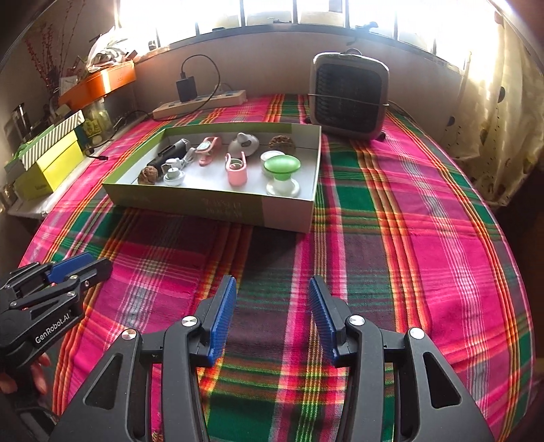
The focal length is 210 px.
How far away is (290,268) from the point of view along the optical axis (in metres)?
0.15

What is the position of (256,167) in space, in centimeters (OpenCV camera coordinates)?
(-1.6, -7.0, 23.4)

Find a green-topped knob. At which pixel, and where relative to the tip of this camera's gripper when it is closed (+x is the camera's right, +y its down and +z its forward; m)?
[282,169], offset (0.009, -0.087, 0.047)

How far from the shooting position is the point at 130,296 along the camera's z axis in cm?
13.6

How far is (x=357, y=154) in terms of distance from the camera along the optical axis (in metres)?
0.25

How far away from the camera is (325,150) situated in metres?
0.26

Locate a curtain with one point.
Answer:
[496, 129]

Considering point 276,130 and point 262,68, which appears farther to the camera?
point 262,68

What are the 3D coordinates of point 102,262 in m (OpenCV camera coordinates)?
(-0.147, 0.030, 0.137)

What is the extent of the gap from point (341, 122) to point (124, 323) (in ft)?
1.13

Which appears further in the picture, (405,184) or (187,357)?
(405,184)

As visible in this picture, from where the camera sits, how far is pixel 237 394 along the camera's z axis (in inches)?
3.63

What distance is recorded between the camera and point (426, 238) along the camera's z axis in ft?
0.52

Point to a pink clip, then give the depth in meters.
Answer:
[236,169], 0.203 meters

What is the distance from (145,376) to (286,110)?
45.6 centimetres

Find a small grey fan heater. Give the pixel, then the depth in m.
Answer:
(348, 95), 0.233 m

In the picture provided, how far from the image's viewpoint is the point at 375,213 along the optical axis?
0.18 metres

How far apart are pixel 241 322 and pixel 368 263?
102 mm

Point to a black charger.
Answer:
[186, 89]

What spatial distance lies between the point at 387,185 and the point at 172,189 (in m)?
0.22

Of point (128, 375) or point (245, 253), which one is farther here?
point (245, 253)

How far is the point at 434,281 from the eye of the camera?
0.13m
